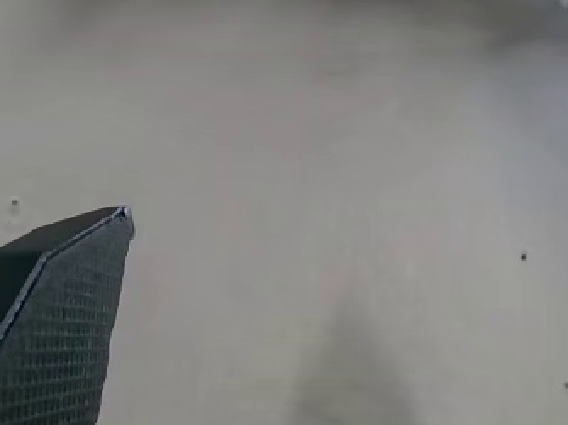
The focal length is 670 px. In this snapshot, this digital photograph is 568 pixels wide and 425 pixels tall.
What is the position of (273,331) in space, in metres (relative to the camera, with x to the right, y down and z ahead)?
(-0.002, 0.028, 0.161)

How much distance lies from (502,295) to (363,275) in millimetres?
36

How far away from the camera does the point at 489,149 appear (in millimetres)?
218

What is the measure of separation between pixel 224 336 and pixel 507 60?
18.0 cm

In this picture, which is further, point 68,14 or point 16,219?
point 68,14

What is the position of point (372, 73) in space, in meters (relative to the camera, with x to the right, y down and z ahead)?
(0.035, -0.054, 0.257)

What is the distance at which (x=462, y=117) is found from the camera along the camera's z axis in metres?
0.233

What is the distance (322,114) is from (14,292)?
0.564 ft

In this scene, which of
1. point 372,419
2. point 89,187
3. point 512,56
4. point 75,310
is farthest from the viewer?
point 512,56

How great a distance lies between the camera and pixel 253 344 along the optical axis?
0.517ft

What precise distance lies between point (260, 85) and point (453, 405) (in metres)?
0.143

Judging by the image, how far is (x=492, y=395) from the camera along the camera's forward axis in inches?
5.78

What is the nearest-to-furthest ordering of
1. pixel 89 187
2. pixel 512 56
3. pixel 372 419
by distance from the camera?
pixel 372 419 < pixel 89 187 < pixel 512 56

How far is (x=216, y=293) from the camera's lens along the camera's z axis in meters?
0.169

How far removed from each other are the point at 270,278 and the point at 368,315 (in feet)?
0.089

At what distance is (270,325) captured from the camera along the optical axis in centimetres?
16.1

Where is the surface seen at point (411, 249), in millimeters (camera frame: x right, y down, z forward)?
(35, 10, 181)

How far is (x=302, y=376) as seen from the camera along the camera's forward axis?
0.495ft

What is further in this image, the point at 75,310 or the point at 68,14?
the point at 68,14

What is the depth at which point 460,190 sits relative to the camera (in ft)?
0.660

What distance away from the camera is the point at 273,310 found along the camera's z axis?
0.541 ft

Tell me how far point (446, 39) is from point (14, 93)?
6.89 inches

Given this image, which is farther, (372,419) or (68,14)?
(68,14)
